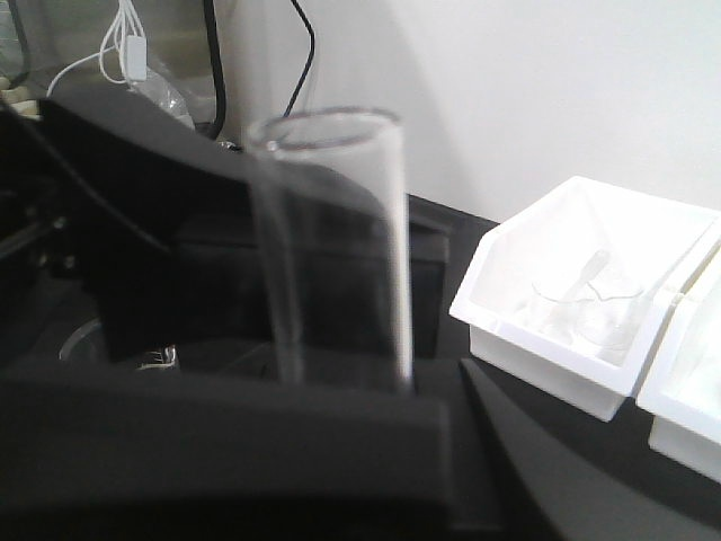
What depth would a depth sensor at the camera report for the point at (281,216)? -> 8.7 centimetres
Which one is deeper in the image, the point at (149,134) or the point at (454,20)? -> the point at (454,20)
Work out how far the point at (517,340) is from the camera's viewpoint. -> 45.8 centimetres
